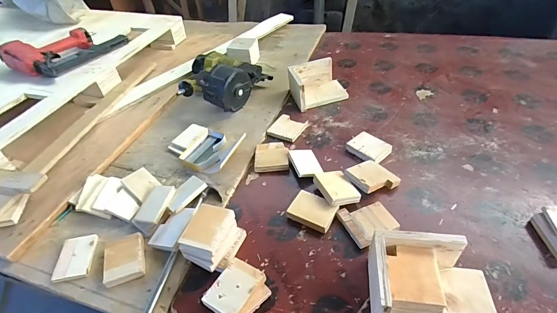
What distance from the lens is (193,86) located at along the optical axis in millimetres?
907

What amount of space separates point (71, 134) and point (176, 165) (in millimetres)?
323

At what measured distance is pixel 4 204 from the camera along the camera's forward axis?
68.3cm

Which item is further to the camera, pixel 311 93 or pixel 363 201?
pixel 311 93

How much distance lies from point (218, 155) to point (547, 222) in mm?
696

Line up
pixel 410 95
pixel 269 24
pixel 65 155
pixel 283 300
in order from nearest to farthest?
1. pixel 283 300
2. pixel 65 155
3. pixel 410 95
4. pixel 269 24

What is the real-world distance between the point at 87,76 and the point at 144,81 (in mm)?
159

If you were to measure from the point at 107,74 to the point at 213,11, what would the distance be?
1.634 metres

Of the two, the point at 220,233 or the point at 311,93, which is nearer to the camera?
the point at 220,233

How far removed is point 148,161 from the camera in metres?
0.834

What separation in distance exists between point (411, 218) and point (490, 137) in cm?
33.6

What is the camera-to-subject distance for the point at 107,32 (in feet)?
3.804

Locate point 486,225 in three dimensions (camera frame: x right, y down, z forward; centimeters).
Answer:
(40.8, 13.6, 62.4)

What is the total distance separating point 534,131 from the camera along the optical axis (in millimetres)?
774

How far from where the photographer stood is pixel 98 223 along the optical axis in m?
0.699

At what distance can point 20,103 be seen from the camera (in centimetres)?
88.4

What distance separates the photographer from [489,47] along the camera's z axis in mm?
1026

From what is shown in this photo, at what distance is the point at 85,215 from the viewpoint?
715 millimetres

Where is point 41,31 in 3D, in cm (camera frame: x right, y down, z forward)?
(-90.1, -47.8, 121.2)

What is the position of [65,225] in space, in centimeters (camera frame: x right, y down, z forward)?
(-46.9, 15.3, 70.1)

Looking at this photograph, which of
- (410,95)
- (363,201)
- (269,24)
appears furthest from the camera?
(269,24)

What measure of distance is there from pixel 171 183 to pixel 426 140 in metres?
0.644
